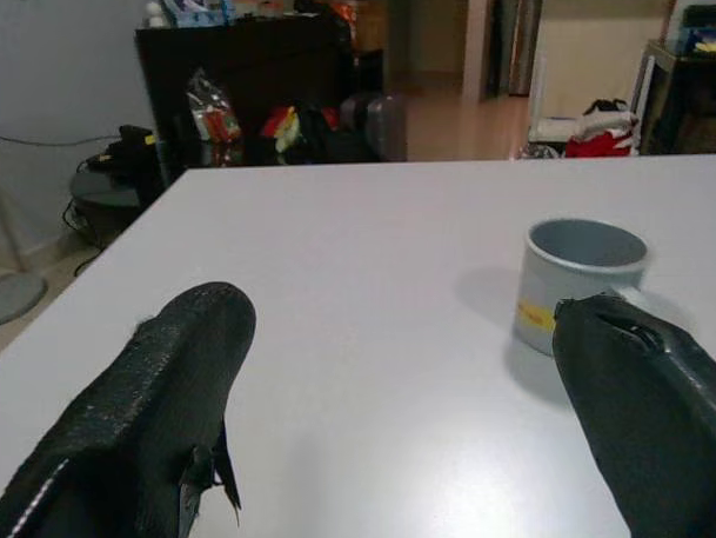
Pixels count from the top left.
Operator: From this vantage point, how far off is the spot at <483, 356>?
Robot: 13.3 in
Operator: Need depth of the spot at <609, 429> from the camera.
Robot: 3.2 in
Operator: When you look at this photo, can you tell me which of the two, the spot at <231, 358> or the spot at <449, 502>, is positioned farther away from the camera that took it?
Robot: the spot at <449, 502>
